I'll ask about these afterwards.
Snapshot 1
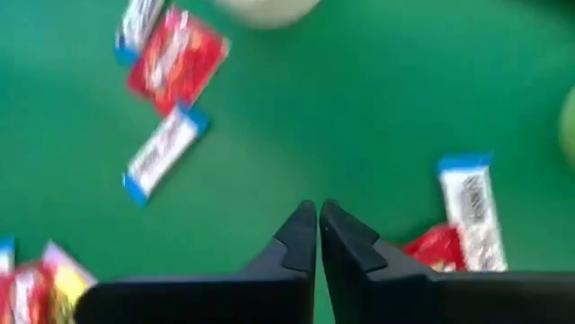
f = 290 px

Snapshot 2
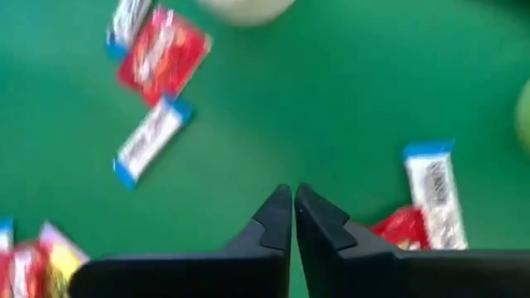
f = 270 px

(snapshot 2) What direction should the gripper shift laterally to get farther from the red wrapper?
right
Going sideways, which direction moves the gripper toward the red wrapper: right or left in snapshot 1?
left
